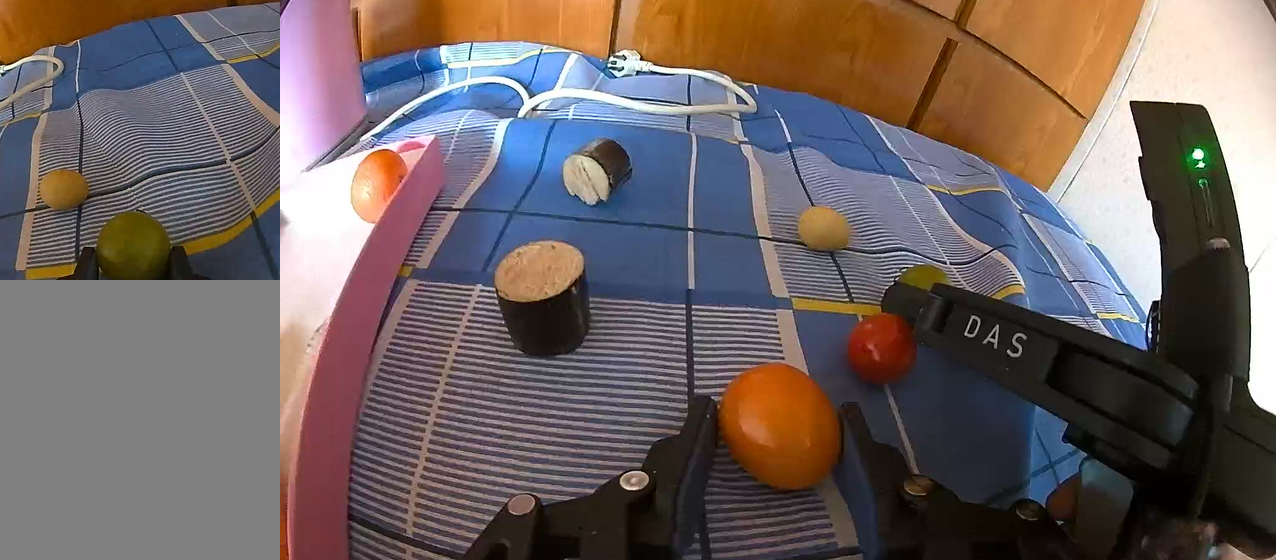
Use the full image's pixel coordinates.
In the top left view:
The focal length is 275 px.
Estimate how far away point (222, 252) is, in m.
0.116
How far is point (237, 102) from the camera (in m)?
0.181
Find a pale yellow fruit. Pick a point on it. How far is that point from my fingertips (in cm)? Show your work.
Where the fingertips would meet: pixel (134, 255), depth ≈ 12.9 cm
Pale yellow fruit: pixel (63, 188), depth ≈ 15.4 cm
Ahead = object depth - fingertip depth = 15.4 - 12.9 = 2.5 cm
Right of the fingertips ≈ -4.0 cm
Down from the fingertips ≈ -3.2 cm
Straight-line distance = sqrt(ahead^2 + right^2 + down^2) = sqrt(2.5^2 + (-4.0)^2 + (-3.2)^2) = 5.7 cm
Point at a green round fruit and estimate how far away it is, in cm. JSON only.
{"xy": [134, 247], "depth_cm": 10.7}
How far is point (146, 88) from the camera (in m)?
0.220
